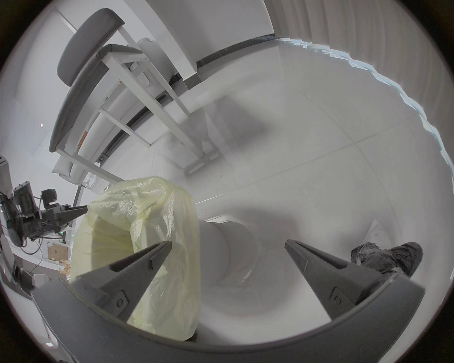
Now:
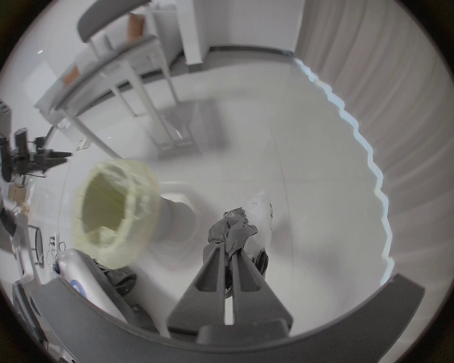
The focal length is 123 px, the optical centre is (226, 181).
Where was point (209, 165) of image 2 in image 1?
[254, 159]
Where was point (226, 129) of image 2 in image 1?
[254, 114]
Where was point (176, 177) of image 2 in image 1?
[216, 189]
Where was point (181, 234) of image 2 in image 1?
[248, 266]
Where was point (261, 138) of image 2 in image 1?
[300, 108]
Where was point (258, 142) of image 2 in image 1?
[299, 114]
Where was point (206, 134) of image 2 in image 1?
[234, 128]
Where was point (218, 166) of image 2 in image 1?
[267, 156]
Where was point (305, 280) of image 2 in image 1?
out of view
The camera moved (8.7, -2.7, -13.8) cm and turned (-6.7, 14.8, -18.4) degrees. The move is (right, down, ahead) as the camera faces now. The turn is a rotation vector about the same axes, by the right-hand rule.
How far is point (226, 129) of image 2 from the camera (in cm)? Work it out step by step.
Match in image 1: (254, 114)
Lens distortion: too large to triangulate
Estimated depth ≈ 57.1 cm
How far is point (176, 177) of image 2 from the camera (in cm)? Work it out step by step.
Match in image 1: (216, 189)
Lens distortion: small
Corrected for the turn = (216, 189) rotated by (6.7, -14.8, 18.4) degrees = (183, 166)
Disparity in y = 166 − 177 = -11 px
Pixels from centre = 166 − 181 = -15 px
Depth = (focal length × move down − pixels from centre × move ahead) / disparity = (123 × (-2.7) − (-15) × (-13.8)) / (-11) = (-332.1 − 207) / (-11) = -539.1 / (-11) = 49.0 cm
